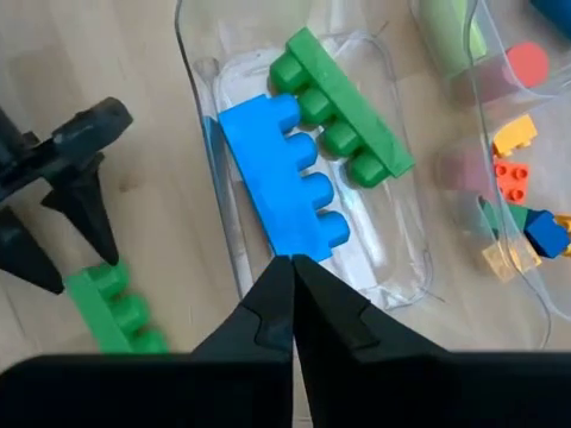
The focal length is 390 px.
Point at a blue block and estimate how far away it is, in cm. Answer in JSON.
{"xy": [546, 235], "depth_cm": 28.3}
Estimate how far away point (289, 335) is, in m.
0.063
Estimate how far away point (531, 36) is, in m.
0.314
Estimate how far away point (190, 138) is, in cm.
30.9
